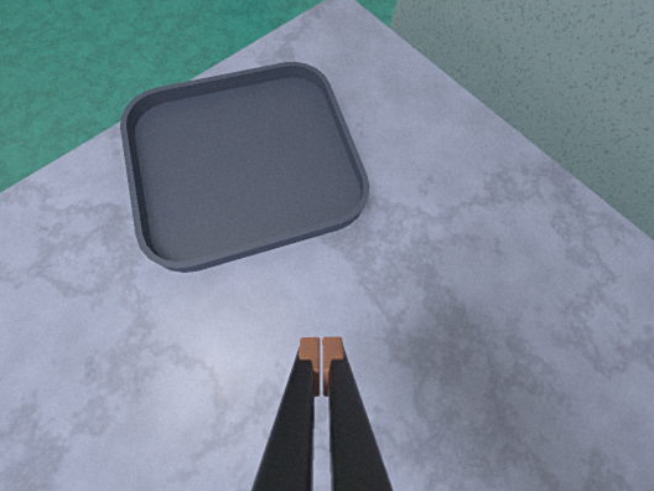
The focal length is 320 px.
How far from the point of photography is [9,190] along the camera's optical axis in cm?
37.4

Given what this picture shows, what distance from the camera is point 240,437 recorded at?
323mm

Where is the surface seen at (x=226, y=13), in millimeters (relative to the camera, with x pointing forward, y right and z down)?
(1698, -561, -1297)

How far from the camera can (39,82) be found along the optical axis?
4.917 feet

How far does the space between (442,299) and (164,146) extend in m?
0.389

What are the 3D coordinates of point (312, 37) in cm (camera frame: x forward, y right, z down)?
(47.0, -2.2, -31.9)

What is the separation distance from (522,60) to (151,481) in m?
0.790

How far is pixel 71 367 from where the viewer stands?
329 mm

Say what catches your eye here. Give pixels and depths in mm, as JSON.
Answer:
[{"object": "tray", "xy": [239, 165], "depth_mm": 400}]

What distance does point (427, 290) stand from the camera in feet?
1.230

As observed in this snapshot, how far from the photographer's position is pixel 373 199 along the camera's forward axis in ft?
1.320

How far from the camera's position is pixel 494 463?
0.332 meters

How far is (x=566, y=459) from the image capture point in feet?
1.107

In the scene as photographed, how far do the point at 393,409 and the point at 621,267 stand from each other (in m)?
0.333
